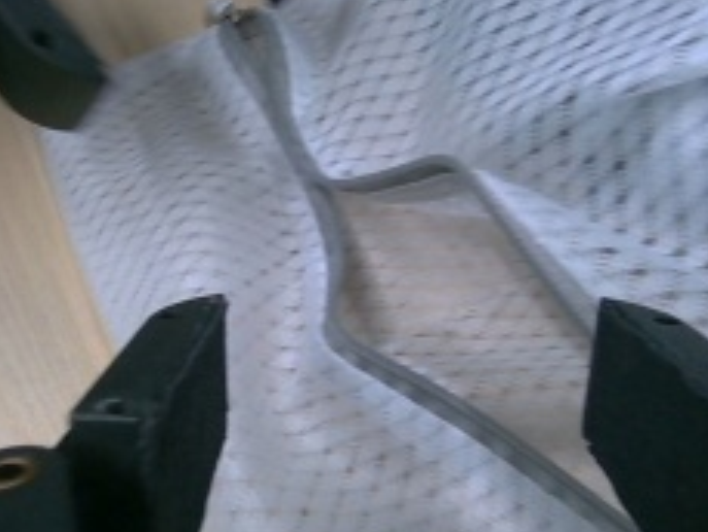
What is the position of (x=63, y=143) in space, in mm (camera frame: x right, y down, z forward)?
(-92, -38, 212)

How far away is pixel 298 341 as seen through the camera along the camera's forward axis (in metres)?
0.17

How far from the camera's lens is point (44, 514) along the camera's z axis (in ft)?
0.19

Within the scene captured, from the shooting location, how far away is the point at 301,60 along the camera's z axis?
0.22 m

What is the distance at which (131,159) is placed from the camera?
20.7 cm

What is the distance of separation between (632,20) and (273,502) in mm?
132

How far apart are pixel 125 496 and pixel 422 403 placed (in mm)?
100

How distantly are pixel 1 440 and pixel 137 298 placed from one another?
47 mm

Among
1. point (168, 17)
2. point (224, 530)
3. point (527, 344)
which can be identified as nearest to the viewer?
point (224, 530)

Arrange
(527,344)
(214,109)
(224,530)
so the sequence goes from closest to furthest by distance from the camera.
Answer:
(224,530) < (527,344) < (214,109)

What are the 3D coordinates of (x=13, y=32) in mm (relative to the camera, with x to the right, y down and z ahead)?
(-55, -37, 108)

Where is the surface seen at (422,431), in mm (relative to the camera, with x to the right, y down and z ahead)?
(16, 38, 153)

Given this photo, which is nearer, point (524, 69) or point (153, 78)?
point (524, 69)

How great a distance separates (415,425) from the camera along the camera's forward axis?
0.15 meters

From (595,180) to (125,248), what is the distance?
0.408ft

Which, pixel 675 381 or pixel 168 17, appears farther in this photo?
pixel 168 17

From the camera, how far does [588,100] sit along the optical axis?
0.15m

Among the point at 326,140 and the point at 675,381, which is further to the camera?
the point at 326,140

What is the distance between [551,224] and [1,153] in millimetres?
168

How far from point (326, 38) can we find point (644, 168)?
11.1 cm

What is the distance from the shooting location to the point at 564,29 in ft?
0.52

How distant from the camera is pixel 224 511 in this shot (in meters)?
0.15

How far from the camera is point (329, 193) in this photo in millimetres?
195
